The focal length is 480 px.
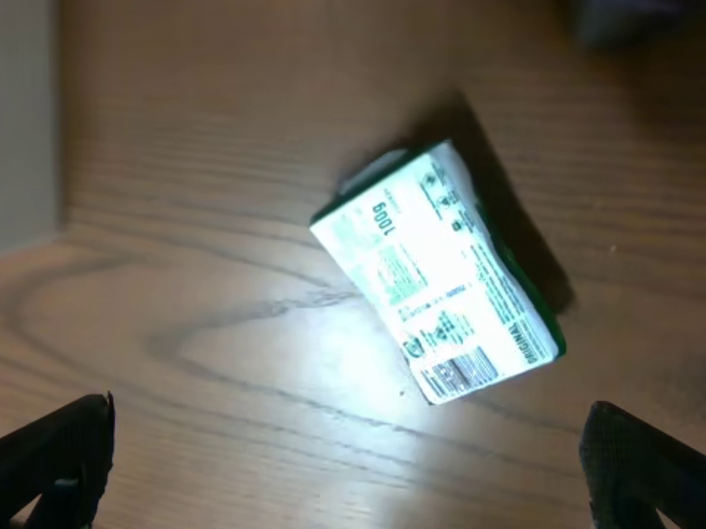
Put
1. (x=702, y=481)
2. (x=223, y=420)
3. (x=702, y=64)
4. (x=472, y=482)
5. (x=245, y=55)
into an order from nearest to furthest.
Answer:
(x=702, y=481), (x=702, y=64), (x=245, y=55), (x=472, y=482), (x=223, y=420)

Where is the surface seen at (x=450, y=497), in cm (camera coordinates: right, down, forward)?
(4.6, 11.1, 22.8)

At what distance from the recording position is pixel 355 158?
18.9 cm

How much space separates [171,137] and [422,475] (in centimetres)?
19.2

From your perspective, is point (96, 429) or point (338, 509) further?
point (338, 509)

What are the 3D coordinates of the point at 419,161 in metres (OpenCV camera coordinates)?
(0.021, -0.033, 0.154)

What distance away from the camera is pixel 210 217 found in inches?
8.31

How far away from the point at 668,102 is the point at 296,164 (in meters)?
0.133

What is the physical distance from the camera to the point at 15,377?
27.2cm

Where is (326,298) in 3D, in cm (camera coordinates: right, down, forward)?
(-1.2, 1.5, 21.0)

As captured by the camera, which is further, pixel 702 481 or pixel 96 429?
pixel 96 429

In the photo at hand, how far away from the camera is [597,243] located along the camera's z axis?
0.584 ft

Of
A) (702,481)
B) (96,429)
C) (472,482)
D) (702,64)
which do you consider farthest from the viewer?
(472,482)

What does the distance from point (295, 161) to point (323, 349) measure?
85mm

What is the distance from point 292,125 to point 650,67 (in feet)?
0.416

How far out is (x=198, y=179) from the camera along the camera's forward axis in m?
0.207

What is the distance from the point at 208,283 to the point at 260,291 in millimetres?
26

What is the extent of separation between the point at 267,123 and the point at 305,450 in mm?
157

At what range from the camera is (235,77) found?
0.189 metres

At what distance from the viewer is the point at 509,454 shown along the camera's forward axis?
0.213m

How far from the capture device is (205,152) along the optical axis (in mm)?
202

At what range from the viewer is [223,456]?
253mm

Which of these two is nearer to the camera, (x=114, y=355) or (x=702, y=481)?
(x=702, y=481)
